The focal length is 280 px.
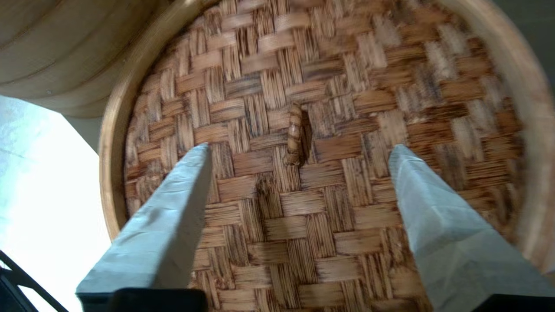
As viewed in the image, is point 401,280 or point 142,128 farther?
point 142,128

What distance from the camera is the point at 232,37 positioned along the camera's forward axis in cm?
19.4

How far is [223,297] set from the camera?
0.155 meters

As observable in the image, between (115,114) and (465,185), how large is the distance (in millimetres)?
229

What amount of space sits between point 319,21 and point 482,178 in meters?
0.134

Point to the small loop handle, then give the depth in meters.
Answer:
(295, 134), 0.158 meters

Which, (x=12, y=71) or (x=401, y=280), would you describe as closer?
(x=401, y=280)

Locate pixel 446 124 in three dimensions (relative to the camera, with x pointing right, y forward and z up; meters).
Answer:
(0.092, 0.152, 0.018)

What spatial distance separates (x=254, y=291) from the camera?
0.152 meters

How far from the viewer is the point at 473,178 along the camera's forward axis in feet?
0.471

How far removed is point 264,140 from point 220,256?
0.072 m

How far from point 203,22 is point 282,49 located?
70mm

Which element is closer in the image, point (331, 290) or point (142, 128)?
point (331, 290)

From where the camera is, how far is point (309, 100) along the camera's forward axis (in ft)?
0.552

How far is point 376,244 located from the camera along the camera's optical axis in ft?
0.469

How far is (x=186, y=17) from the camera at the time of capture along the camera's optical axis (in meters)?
0.207

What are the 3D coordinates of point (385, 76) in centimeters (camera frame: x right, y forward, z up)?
(6.3, 16.3, 4.8)

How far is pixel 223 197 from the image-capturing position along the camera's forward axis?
16.7 centimetres
